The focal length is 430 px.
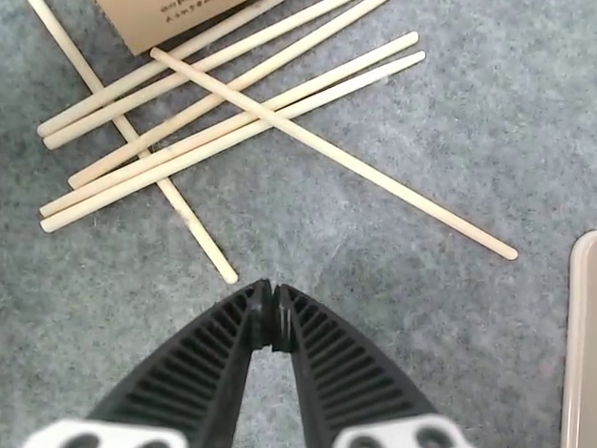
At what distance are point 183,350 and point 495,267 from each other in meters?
0.167

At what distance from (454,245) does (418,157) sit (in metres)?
0.047

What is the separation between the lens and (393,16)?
0.224 meters

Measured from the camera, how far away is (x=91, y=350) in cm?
17.9

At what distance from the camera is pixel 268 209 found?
198 millimetres

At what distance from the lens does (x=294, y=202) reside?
0.658ft

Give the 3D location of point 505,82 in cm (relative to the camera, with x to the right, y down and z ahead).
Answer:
(11.0, -7.5, 22.8)

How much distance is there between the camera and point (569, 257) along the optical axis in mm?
218

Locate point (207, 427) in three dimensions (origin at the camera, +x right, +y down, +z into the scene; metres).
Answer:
(-0.017, 0.037, 0.079)

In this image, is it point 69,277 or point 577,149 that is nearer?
point 69,277

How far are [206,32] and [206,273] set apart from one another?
11.2cm

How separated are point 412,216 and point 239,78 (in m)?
0.105

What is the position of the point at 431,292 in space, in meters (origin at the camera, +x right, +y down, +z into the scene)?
(0.063, 0.033, 0.204)

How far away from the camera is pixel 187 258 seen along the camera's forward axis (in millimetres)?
189

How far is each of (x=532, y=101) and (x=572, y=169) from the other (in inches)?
1.64

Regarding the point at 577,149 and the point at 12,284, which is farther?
the point at 577,149

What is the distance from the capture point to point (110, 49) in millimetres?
198

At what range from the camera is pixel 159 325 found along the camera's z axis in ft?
0.604

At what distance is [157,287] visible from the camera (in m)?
0.186

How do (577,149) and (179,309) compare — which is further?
(577,149)

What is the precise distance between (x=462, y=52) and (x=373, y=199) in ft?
0.314
